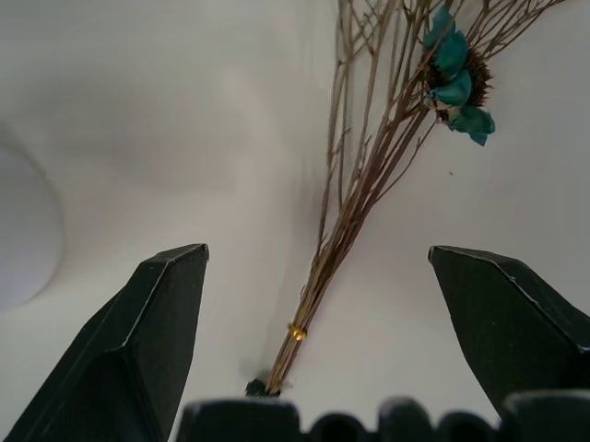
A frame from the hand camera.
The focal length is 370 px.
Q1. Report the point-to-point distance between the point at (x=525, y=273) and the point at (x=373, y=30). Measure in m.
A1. 0.137 m.

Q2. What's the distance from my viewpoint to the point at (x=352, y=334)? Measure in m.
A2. 0.174 m.

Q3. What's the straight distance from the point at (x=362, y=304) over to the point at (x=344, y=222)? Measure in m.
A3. 0.040 m.

